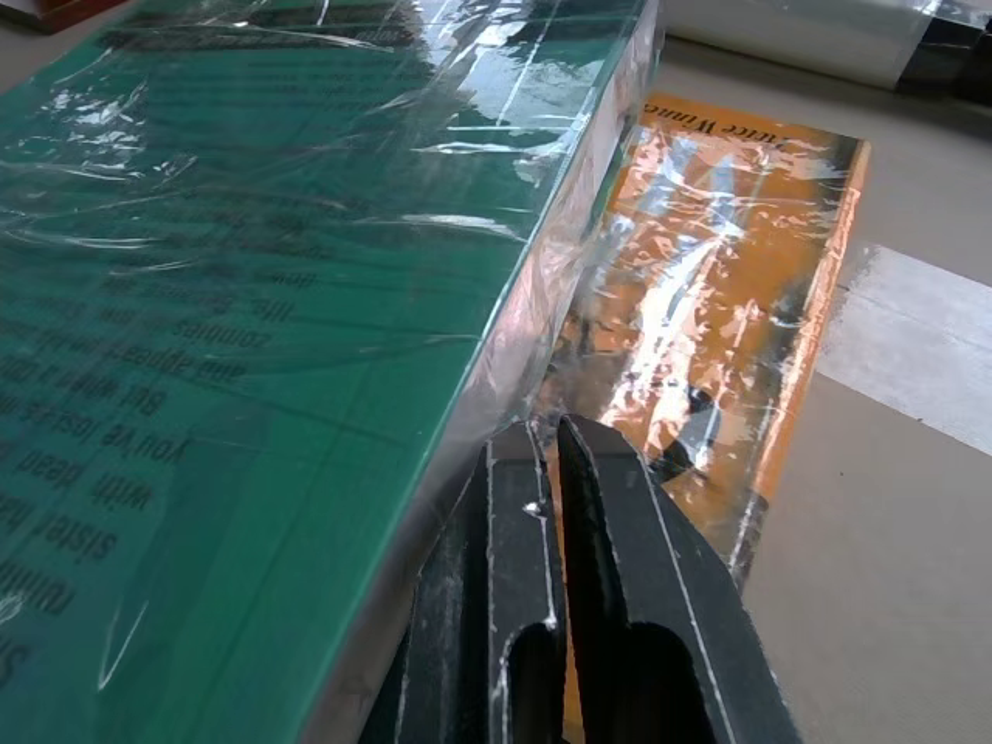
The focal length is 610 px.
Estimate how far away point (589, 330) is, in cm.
13.3
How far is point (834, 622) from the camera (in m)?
0.11
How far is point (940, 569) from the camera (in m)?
0.12
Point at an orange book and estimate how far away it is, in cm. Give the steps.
Position in the image: (730, 295)
Edge pixels: (581, 292), (813, 366)
Size in pixels = √((813 - 581)² + (366 - 292)²) = 244 px
Physical size ≈ 5.5 cm
Distance = focal length × physical size / size in pixels = 610 × 5.5 / 244 = 13.8 cm
